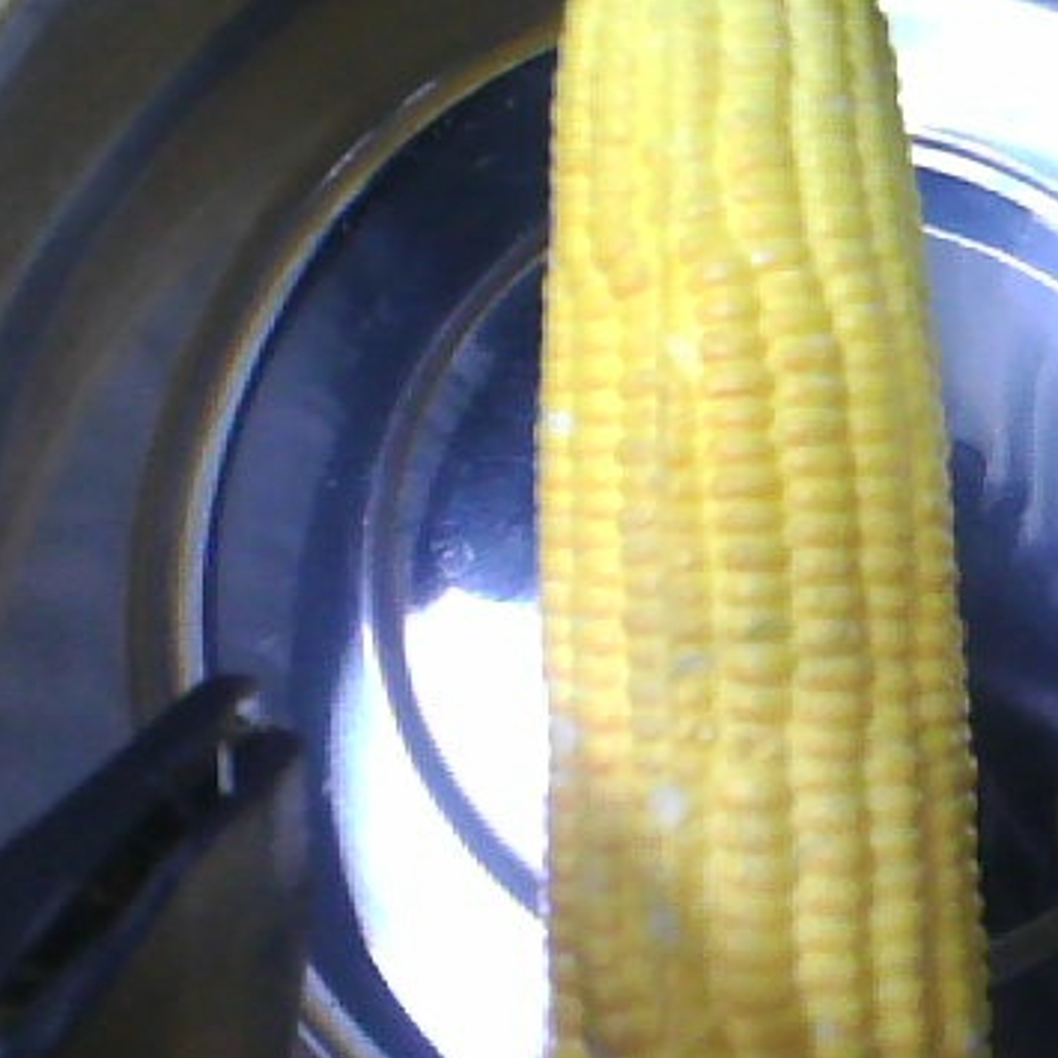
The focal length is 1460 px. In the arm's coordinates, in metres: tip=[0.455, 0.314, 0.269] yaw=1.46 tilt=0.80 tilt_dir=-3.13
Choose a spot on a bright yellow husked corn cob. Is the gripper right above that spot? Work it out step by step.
Bright yellow husked corn cob: at (764, 898)
Spot straight below the gripper: (683, 773)
Offset right in the image ≈ 0.007 m
Offset up in the image ≈ -0.010 m
Image right, in the arm's axes = (cos(yaw), sin(yaw)) = (cos(1.46), sin(1.46)) = (0.111, 0.994)
Image up, in the arm's axes = (-sin(yaw), cos(yaw)) = (-0.994, 0.111)
Move = offset right × image right + offset up × image up = 0.007 × (0.111, 0.994) + (-0.010) × (-0.994, 0.111) = (0.011, 0.006) m
New position = tip + move = (0.455, 0.314) + (0.011, 0.006) = (0.466, 0.320) m
Distance to move = √(0.011² + 0.006²) = 0.013 m
Lined up (within 0.02 m)? 0.013 < 0.02, so yes
